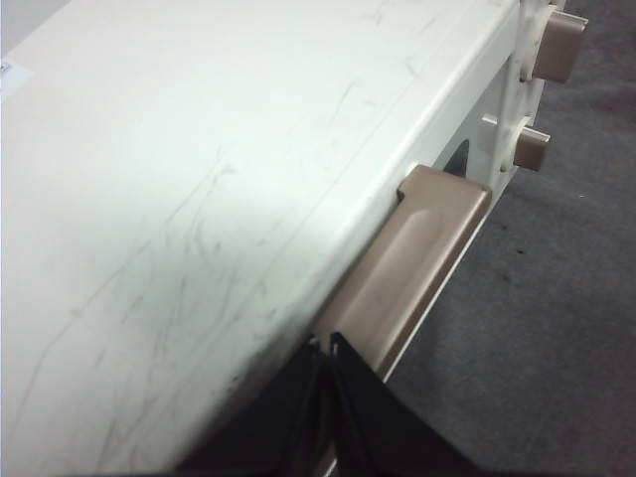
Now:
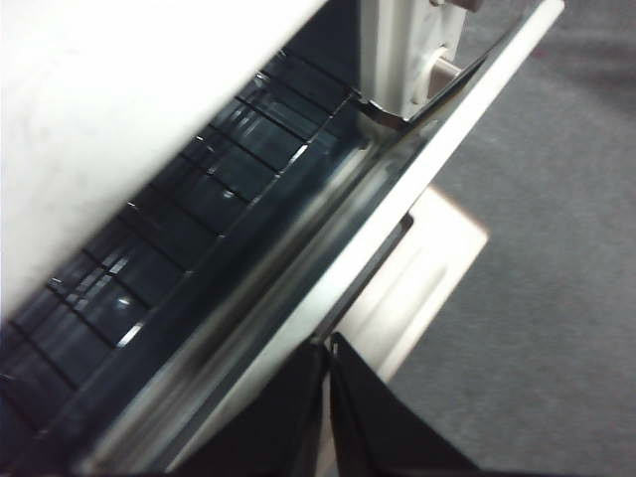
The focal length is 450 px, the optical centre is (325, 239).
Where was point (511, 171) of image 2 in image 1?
[607, 225]
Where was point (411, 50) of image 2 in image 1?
[503, 124]
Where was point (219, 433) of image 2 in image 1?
on the gripper
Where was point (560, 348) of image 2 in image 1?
out of view
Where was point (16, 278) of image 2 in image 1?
[213, 385]
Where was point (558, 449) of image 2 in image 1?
out of view
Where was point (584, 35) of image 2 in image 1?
out of view
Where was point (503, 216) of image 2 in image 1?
[609, 272]
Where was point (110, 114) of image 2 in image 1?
[275, 223]
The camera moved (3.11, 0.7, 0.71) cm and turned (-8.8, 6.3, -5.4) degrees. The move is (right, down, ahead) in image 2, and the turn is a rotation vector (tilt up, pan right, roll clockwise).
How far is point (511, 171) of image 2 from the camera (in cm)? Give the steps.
Match in image 1: (607, 225)
Lens distortion: small
Without the rotation = (607, 225) rotated by (8.8, -6.3, 5.4) degrees = (548, 181)
Shift in x = 548 - 511 = 37 px
Pixels from centre = 548 - 325 = 223 px
Depth = (focal length * move right - pixels from centre * move ahead) / shift = (450 * 3.11 - 223 * 0.71) / 37 = (1399.5 - 158.33) / 37 = 1241.17 / 37 = 33.5 cm
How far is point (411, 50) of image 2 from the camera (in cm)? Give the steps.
Match in image 1: (503, 124)
Lens distortion: small
Without the rotation = (503, 124) rotated by (8.8, -6.3, 5.4) degrees = (468, 68)
Shift in x = 468 - 411 = 57 px
Pixels from centre = 468 - 325 = 143 px
Depth = (focal length * move right - pixels from centre * move ahead) / shift = (450 * 3.11 - 143 * 0.71) / 57 = (1399.5 - 101.53) / 57 = 1297.97 / 57 = 22.8 cm
